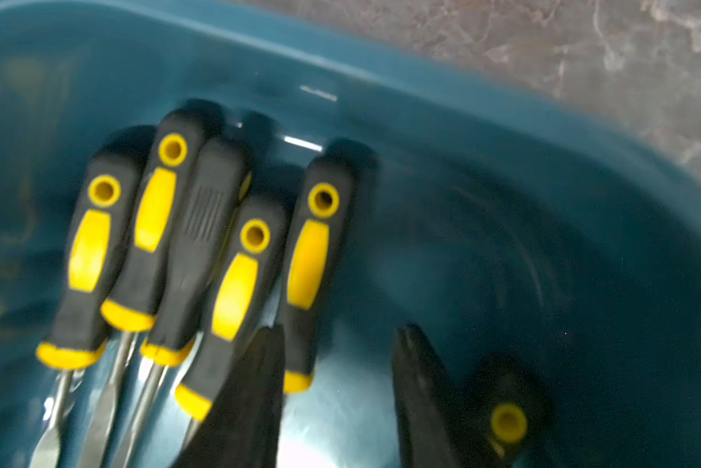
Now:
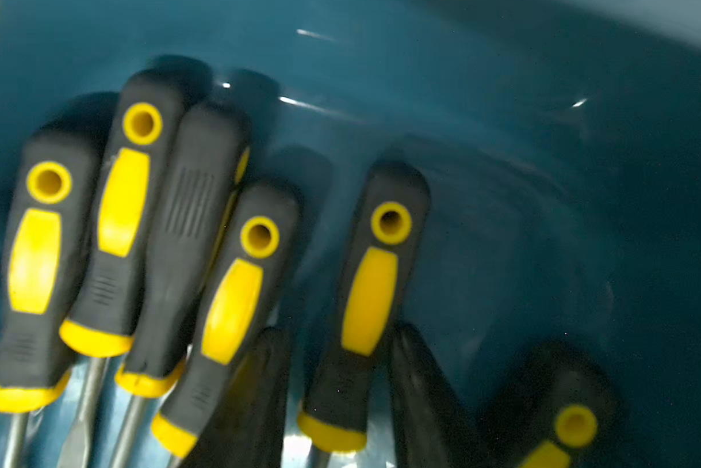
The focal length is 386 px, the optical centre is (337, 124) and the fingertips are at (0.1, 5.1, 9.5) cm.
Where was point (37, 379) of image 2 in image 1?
[83, 343]
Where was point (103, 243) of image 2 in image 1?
[138, 240]
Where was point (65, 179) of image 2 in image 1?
[115, 189]
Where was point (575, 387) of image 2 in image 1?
[510, 389]
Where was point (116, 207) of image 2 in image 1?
[149, 213]
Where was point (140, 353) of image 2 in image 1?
[160, 330]
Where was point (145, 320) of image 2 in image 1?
[166, 304]
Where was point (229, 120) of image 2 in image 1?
[236, 151]
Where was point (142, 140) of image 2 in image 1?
[172, 162]
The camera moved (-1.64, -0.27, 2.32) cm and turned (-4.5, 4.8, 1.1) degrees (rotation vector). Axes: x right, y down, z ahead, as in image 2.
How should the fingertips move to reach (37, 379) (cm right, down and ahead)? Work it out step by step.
In image 1: (83, 343)
Lens distortion: small
With the camera's turn undone = (83, 343) rotated by (4.5, -4.8, -1.1) degrees = (50, 321)
Disparity in y = 321 - 379 = -58 px
Pixels from centre = 321 - 124 = 197 px
Depth = (focal length * move down - pixels from centre * move ahead) / disparity = (386 * (-0.27) - 197 * 2.32) / (-58) = (-104.22 - 457.04) / (-58) = -561.26 / (-58) = 9.7 cm
Right of the camera: about -7.5 cm
Down from the camera: about 6.0 cm
Offset = (right, down, depth) - fingertips = (-7.5, 6.0, 9.7) - (0.1, 5.1, 9.5) = (-7.6, 0.9, 0.2) cm
Between the fingers? no
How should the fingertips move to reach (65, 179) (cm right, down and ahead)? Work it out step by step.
In image 1: (115, 189)
Lens distortion: small, but non-square pixels can throw off triangulation
Estimated depth: about 8.6 cm
Right of the camera = (x - centre x) * depth / focal length = (65 - 337) * 8.6 / 386 = -6.1 cm
Down from the camera = (y - centre y) * depth / focal length = (179 - 124) * 8.6 / 386 = 1.2 cm
Offset = (right, down, depth) - fingertips = (-6.1, 1.2, 8.6) - (0.1, 5.1, 9.5) = (-6.2, -3.9, -0.9) cm
Between the fingers? no
